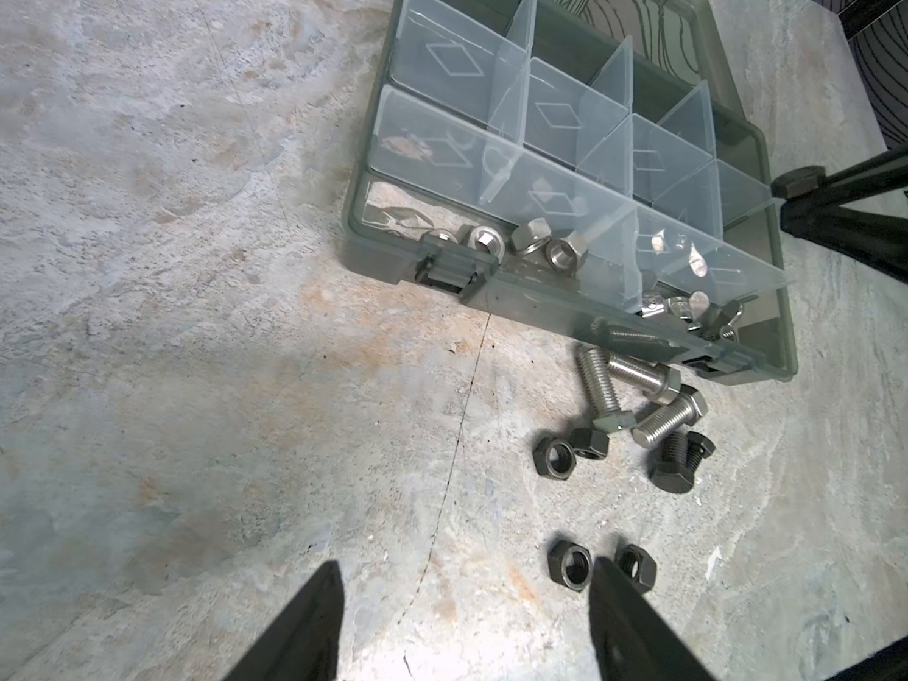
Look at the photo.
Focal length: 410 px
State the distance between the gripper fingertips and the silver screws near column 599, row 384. 6.9in.
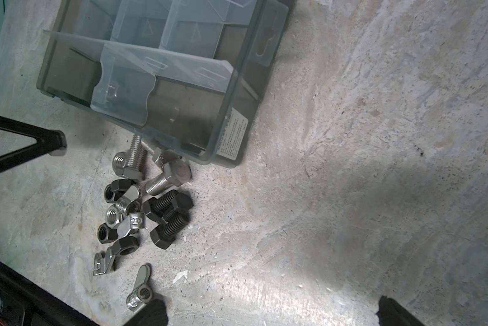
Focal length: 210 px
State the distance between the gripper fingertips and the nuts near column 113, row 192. 9.3in.
